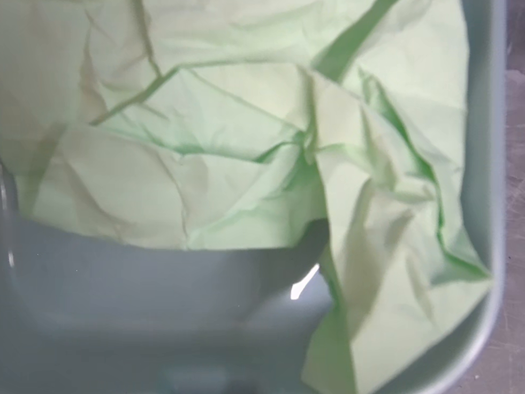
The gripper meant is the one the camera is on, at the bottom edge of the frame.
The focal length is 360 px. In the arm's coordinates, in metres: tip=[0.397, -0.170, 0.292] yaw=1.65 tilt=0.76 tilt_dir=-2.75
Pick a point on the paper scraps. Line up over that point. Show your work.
Paper scraps: at (213, 89)
Going straight down, the gripper lands at: (210, 389)
Gap right in the picture ≈ 0.010 m
Gap up in the picture ≈ 0.062 m
Picture right, in the arm's axes = (cos(yaw), sin(yaw)) = (cos(1.65), sin(1.65)) = (-0.079, 0.997)
Picture up, in the arm's axes = (-sin(yaw), cos(yaw)) = (-0.997, -0.079)
Move = gap right · picture right + gap up · picture up = 0.010 · (-0.079, 0.997) + 0.062 · (-0.997, -0.079) = (-0.063, 0.005) m
Target = tip + move = (0.397, -0.170) + (-0.063, 0.005) = (0.334, -0.165) m
Distance to move = √((-0.063)² + 0.005²) = 0.063 m
Already lined up (within 0.02 m)? 0.063 ≥ 0.02, so no
